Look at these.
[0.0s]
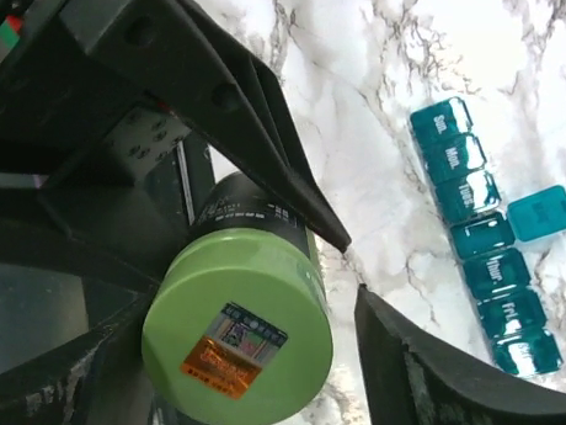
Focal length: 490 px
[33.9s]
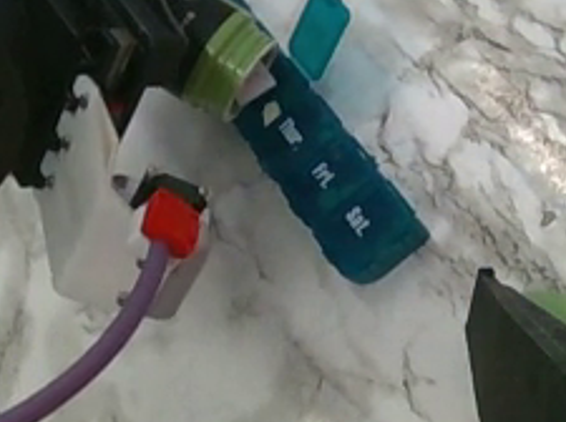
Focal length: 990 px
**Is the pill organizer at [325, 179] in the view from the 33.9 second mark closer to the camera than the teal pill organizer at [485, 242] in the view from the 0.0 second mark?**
no

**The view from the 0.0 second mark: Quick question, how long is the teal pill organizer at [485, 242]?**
4.0 centimetres

